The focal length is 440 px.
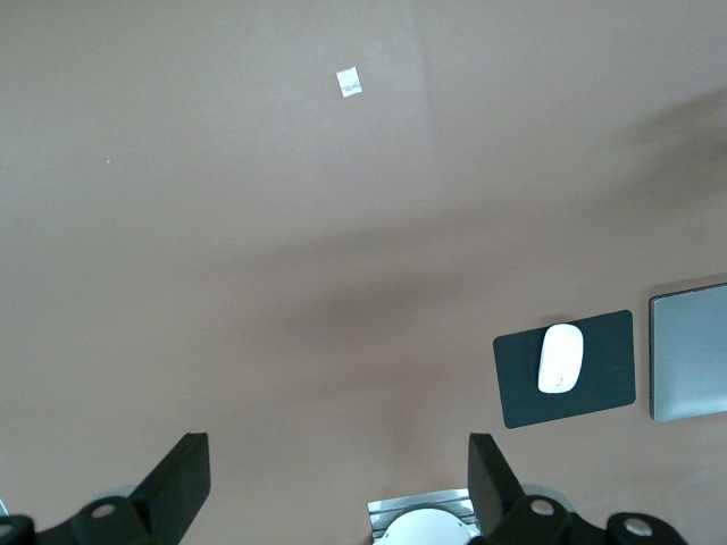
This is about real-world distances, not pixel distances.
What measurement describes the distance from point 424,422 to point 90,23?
2.271 feet

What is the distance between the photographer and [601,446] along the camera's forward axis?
27.83 inches

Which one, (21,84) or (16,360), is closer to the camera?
(21,84)

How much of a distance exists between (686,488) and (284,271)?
0.758 meters

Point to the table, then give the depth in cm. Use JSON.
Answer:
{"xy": [341, 470], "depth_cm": 71.1}

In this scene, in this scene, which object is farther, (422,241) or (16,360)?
(16,360)

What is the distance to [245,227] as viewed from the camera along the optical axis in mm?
590

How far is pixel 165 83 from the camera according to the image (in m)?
0.535

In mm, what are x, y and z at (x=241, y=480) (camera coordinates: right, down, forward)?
(-205, 332, 714)

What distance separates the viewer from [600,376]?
0.666m

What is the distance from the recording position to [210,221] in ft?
1.924

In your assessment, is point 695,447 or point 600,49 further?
point 695,447

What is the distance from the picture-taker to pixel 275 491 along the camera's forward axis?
0.721 meters

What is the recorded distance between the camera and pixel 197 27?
517 mm

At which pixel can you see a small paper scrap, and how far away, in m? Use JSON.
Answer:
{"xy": [350, 81], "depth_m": 0.538}

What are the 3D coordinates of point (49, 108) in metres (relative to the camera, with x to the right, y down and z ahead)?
(-0.393, -0.210, 0.540)

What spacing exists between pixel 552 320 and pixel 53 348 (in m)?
0.728

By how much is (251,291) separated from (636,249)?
0.540m

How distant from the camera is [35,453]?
69.1 cm
